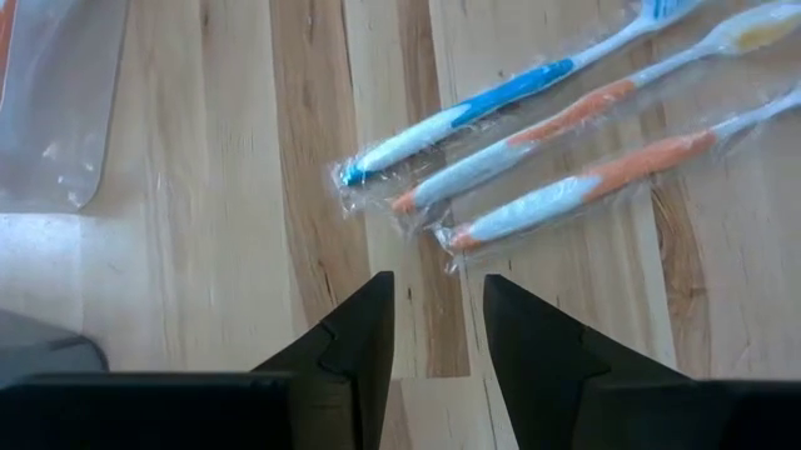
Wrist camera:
What distance separates the blue-handled toothbrush from the camera?
Roughly 0.186 m
Looking at the image, is the blue-handled toothbrush situated on the gripper's left or right?
Right
